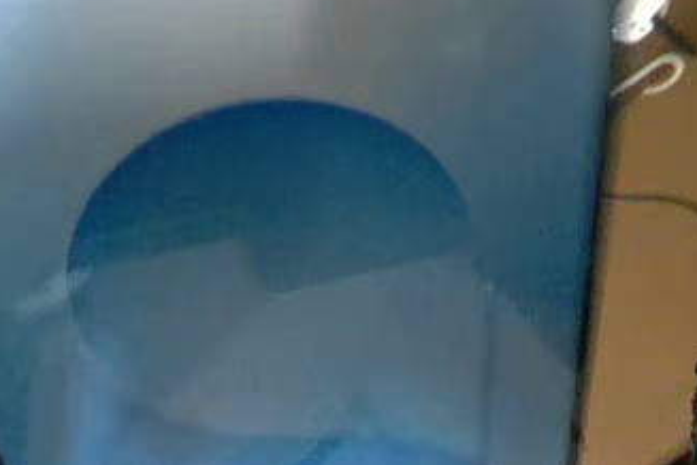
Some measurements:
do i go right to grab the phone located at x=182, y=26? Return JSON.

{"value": false}

